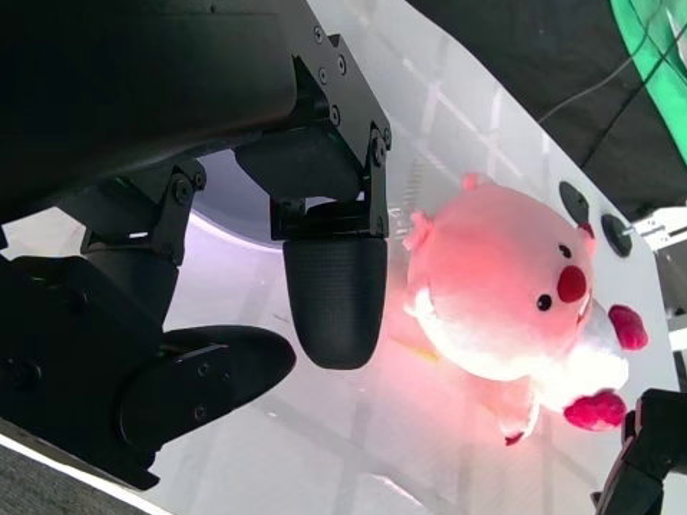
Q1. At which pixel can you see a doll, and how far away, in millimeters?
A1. (499, 289), 324 mm

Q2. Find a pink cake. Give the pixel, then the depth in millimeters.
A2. Not in this picture

